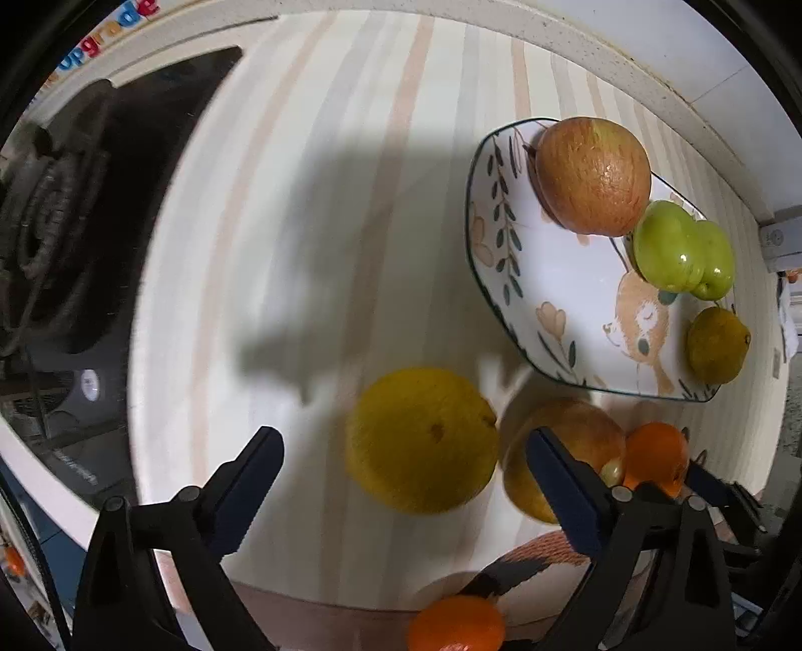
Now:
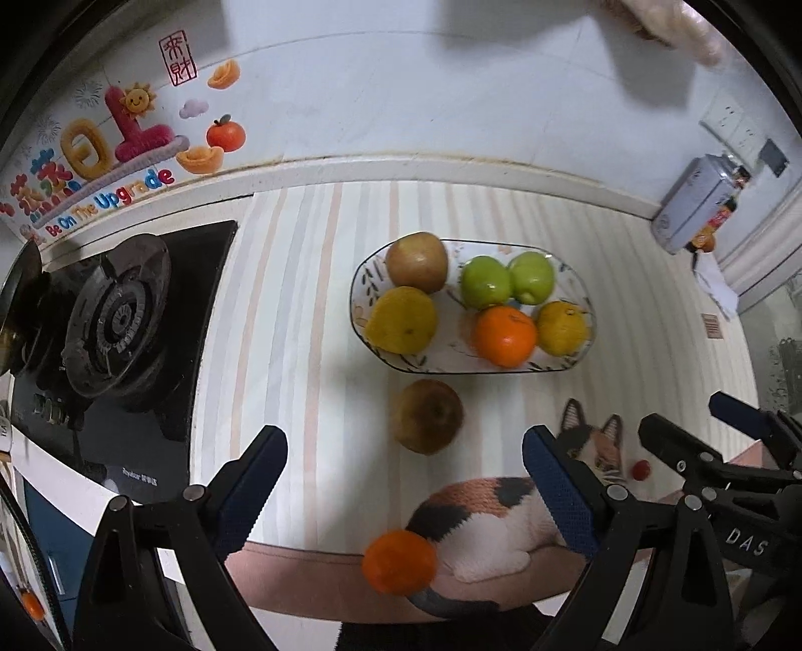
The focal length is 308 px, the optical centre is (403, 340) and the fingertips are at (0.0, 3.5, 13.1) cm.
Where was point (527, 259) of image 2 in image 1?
[715, 236]
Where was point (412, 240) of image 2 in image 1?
[609, 130]
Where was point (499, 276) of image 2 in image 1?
[697, 249]
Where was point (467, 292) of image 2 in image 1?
[657, 256]
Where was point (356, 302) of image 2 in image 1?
[476, 206]
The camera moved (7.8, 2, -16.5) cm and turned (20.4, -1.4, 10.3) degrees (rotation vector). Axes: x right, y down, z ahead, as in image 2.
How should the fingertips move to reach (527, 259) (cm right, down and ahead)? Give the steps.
In image 1: (715, 236)
Lens distortion: too large to triangulate
Estimated depth ≈ 30.5 cm
Right of the camera ≈ 13.3 cm
Down from the camera ≈ -8.7 cm
Offset = (right, down, depth) - fingertips = (13.3, -8.7, 30.5) - (0.0, 3.5, 13.1) = (13.3, -12.2, 17.4) cm
Between the fingers? no
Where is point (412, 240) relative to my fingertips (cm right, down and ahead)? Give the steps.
In image 1: (609, 130)
Lens distortion: too large to triangulate
Estimated depth ≈ 28.9 cm
Right of the camera ≈ 0.9 cm
Down from the camera ≈ -9.7 cm
Offset = (right, down, depth) - fingertips = (0.9, -9.7, 28.9) - (0.0, 3.5, 13.1) = (0.9, -13.2, 15.8) cm
Between the fingers? no
